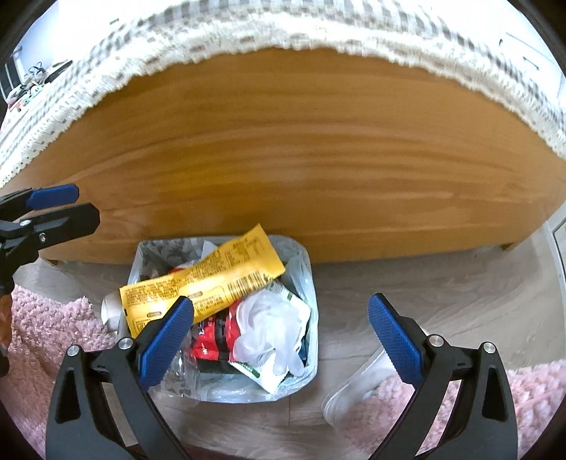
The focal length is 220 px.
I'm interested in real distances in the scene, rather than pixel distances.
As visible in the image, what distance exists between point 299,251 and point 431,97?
0.744ft

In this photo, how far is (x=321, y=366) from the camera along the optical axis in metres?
0.336

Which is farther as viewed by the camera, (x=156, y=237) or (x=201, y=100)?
(x=156, y=237)

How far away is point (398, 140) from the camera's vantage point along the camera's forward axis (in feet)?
0.493

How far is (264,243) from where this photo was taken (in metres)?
0.253

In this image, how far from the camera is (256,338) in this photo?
0.195 m

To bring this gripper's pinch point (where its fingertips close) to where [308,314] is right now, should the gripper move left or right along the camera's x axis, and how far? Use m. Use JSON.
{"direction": "right", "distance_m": 0.029}

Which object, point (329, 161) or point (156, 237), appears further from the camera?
point (156, 237)

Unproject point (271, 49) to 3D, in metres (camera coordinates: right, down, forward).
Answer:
(-0.006, -0.110, 0.095)

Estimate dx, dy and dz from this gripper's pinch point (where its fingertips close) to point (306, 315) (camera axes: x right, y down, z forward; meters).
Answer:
(0.026, 0.051, 0.096)

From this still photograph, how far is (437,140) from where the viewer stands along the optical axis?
0.143 meters

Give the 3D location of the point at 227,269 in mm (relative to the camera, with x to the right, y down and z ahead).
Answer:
(-62, 41, 246)

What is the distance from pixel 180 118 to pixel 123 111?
0.169 ft

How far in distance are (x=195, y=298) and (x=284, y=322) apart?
0.354 ft

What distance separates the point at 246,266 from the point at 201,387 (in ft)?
0.518

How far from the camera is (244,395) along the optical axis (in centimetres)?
18.1

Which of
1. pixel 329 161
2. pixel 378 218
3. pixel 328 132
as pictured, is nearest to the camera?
pixel 328 132

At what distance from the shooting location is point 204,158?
173 millimetres

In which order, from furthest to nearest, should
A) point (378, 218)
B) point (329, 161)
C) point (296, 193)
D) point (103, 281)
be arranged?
point (103, 281) > point (378, 218) > point (296, 193) > point (329, 161)

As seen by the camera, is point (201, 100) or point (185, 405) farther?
point (185, 405)

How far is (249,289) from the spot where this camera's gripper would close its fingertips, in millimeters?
117

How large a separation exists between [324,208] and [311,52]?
0.169 metres

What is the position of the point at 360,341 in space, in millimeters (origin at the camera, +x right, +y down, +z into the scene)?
(147, 201, 353)

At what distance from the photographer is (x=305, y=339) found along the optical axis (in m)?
0.225

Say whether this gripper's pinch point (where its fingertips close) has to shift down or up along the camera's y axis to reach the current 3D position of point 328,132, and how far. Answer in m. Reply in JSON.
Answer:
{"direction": "up", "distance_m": 0.115}

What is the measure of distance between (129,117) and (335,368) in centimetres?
45.0

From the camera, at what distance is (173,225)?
0.270m
